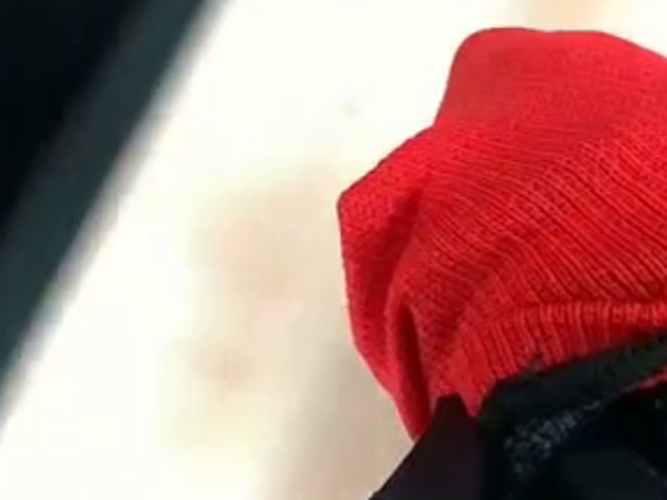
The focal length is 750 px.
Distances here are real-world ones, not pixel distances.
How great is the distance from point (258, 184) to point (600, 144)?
0.122 m

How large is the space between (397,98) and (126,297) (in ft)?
0.300

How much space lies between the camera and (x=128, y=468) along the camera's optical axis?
20.4 centimetres

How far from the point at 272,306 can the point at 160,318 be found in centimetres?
3.1

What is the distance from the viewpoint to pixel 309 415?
193 mm

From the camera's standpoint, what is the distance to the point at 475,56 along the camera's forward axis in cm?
13.7

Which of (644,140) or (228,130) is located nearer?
(644,140)

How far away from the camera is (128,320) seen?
213mm

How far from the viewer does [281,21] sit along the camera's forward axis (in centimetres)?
21.8

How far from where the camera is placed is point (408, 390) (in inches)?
4.62

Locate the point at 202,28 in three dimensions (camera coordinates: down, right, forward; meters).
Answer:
(-0.062, -0.036, 0.225)

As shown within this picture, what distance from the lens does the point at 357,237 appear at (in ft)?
0.412

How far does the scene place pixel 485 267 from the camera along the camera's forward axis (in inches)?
4.20

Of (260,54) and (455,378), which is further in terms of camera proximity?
(260,54)

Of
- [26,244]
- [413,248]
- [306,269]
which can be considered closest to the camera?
[413,248]

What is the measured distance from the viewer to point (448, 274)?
11.0 cm

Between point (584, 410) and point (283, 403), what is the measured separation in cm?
12.0

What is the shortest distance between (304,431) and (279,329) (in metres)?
0.027

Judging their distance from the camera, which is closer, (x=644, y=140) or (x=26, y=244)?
(x=644, y=140)

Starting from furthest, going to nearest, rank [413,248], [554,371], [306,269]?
[306,269], [413,248], [554,371]

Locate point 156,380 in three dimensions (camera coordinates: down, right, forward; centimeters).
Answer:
(3.5, -4.6, 20.7)

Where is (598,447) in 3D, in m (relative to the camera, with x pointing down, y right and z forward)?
(0.023, 0.030, 0.081)

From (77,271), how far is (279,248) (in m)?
0.059
